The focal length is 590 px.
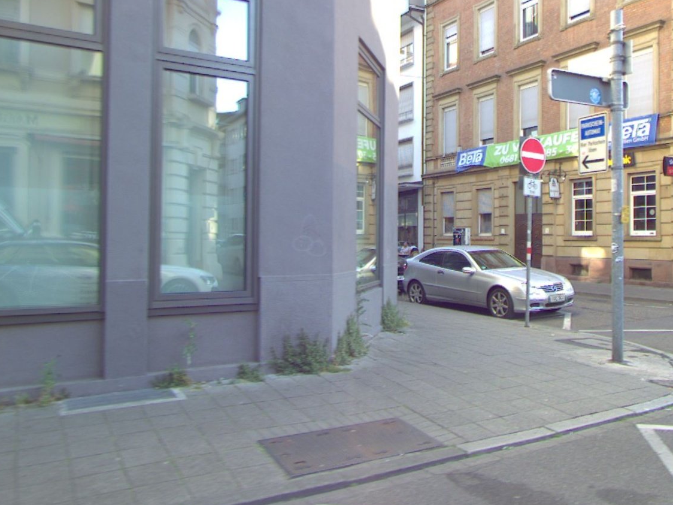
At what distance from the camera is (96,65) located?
17.6 ft

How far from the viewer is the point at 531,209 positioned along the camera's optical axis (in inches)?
908

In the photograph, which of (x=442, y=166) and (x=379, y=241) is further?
(x=442, y=166)

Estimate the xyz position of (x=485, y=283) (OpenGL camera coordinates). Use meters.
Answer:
(3.10, -0.60, -12.11)

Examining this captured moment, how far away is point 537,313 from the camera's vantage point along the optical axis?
39.0 feet

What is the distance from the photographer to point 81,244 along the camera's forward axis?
564cm

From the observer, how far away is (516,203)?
24018 millimetres

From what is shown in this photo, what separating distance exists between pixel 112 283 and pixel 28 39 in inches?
83.9

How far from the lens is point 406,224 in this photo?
3428 cm

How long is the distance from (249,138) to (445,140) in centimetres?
2289

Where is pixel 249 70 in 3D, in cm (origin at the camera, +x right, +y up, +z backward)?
(-88, 179, -602)

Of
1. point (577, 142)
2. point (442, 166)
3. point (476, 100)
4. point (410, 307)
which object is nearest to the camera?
point (577, 142)

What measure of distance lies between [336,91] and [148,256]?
2.66m

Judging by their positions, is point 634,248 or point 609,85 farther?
point 634,248

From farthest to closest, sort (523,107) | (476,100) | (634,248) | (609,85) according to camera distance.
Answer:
1. (476,100)
2. (523,107)
3. (634,248)
4. (609,85)

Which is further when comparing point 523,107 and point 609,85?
point 523,107

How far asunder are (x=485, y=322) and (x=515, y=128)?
15594 mm

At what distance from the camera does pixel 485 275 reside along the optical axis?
1212 centimetres

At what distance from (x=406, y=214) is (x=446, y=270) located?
58.4ft

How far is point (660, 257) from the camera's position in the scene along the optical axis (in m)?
18.0

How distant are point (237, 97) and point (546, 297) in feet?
25.2

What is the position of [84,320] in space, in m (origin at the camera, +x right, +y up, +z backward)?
(-2.23, -0.57, -5.42)

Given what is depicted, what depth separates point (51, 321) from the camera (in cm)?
531
